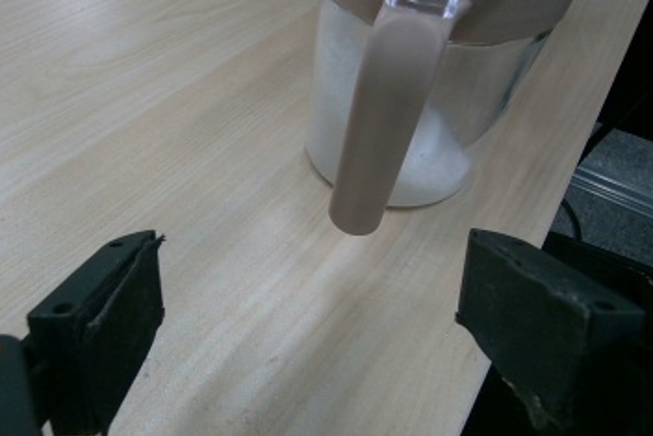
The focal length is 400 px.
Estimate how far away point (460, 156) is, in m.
0.160
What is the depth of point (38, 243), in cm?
16.0
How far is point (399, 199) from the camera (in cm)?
17.1
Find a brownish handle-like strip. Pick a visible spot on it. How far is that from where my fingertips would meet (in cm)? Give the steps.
Where the fingertips would meet: at (314, 249), depth ≈ 11.4 cm
Brownish handle-like strip: at (409, 34), depth ≈ 9.4 cm
Ahead = object depth − fingertip depth = 9.4 − 11.4 = -2.0 cm
Right of the fingertips ≈ 2.1 cm
Down from the fingertips ≈ -5.2 cm
Distance = √(ahead² + right² + down²) = √((-2.0)² + 2.1² + (-5.2)²) = 6.0 cm
